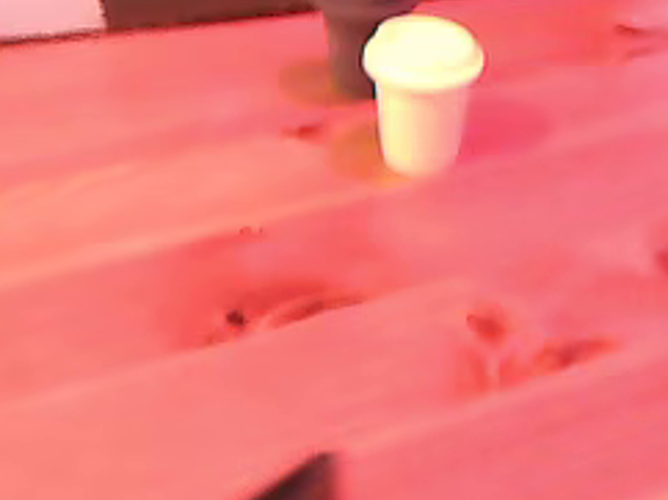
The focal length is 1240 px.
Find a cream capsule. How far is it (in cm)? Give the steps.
Location: (420, 95)
Edges: (422, 15), (422, 175)
Size in the image = 175 − 15 = 160 px
Actual size ≈ 5.1 cm
Distance from the camera = focal length × actual size ÷ size in the image = 1240 × 5.1 ÷ 160 = 39.5 cm
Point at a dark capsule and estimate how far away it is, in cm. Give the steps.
Location: (357, 12)
Edges: (325, 31), (408, 10)
Size in the image = √((408 − 325)² + (31 − 10)²) = 86 px
Actual size ≈ 2.9 cm
Distance from the camera = focal length × actual size ÷ size in the image = 1240 × 2.9 ÷ 86 = 41.8 cm
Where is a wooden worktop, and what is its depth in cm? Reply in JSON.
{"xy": [531, 448], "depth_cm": 30.7}
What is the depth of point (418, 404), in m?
0.317
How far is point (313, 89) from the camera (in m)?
0.438
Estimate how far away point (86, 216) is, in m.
0.371
